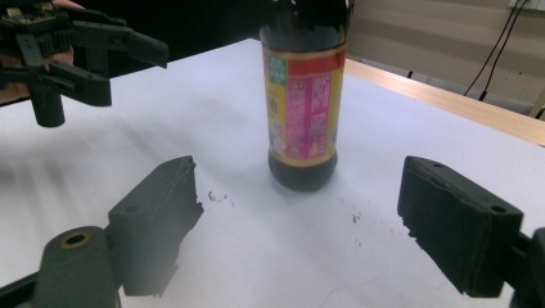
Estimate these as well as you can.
Can you tell how far point (x=414, y=259) is from the camera in meters? Digits only.
0.205
Can you tell how far point (x=166, y=229) is from the camera in meters? Digits only.
0.073
Can you tell how far point (x=284, y=189) is from the camera in meters? Digits only.
0.268
Can you tell how far point (x=170, y=245) is from the camera in meters? Digits only.
0.076
Can you tell how far point (x=463, y=262) is from the camera in meters? Digits only.
0.071
Can you tell how far point (x=270, y=152) is from the camera in meters? Digits only.
0.254
